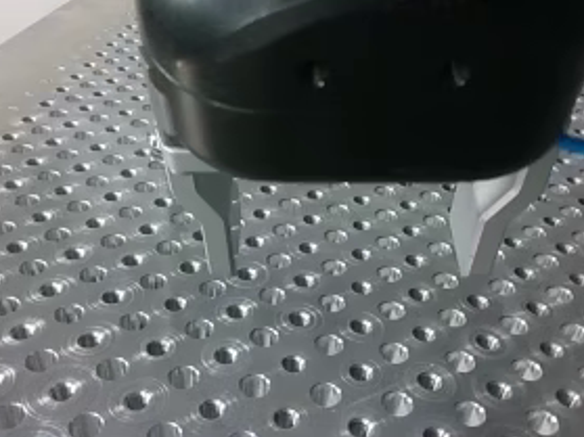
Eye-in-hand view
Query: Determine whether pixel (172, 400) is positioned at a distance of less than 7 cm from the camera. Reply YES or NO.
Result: NO.
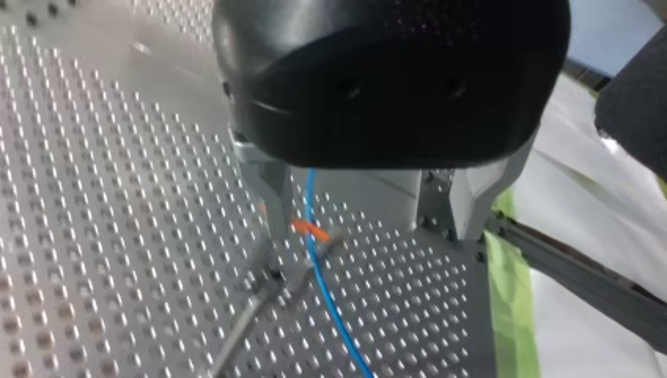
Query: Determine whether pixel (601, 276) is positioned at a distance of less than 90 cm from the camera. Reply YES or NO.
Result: YES.
